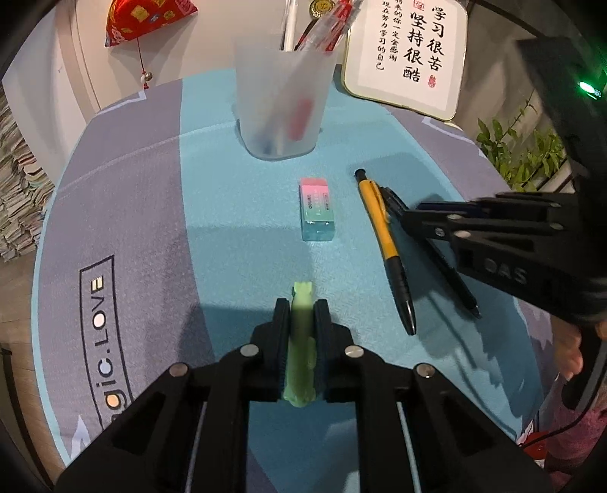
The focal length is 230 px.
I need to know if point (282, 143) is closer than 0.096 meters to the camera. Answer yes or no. no
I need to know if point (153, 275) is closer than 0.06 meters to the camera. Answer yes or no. no
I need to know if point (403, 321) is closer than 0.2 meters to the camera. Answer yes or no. yes
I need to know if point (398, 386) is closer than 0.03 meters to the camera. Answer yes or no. no
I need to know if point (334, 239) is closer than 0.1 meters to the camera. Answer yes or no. no
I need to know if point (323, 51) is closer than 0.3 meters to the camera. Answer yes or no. yes
